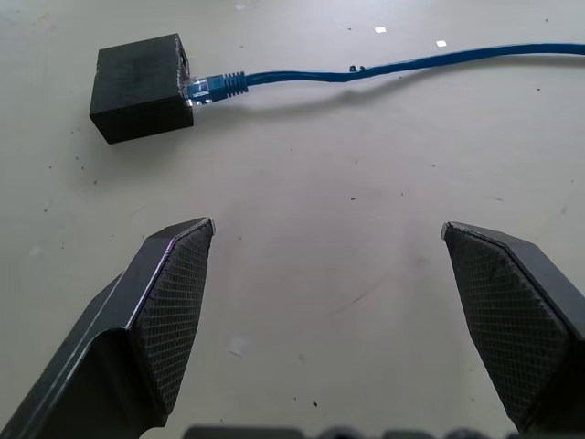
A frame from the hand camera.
The width of the small black box at pixel [139, 101] is 4 centimetres.
Measured from the camera, the small black box at pixel [139, 101] is 16 centimetres away.
